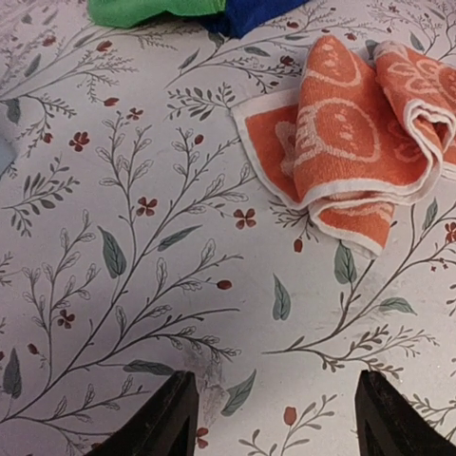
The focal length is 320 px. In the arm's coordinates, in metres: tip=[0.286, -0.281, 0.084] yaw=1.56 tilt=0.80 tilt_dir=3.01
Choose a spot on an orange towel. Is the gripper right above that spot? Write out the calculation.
Orange towel: at (353, 144)
Spot straight below the gripper: (259, 365)
Offset right in the image ≈ 0.046 m
Offset up in the image ≈ 0.115 m
Image right, in the arm's axes = (cos(yaw), sin(yaw)) = (cos(1.56), sin(1.56)) = (0.011, 1.000)
Image up, in the arm's axes = (-sin(yaw), cos(yaw)) = (-1.000, 0.011)
Move = offset right × image right + offset up × image up = 0.046 × (0.011, 1.000) + 0.115 × (-1.000, 0.011) = (-0.114, 0.047) m
Target = tip + move = (0.286, -0.281) + (-0.114, 0.047) = (0.172, -0.234) m
Length of the move = √((-0.114)² + 0.047²) = 0.123 m
Lined up (within 0.02 m)? 0.123 ≥ 0.02, so no
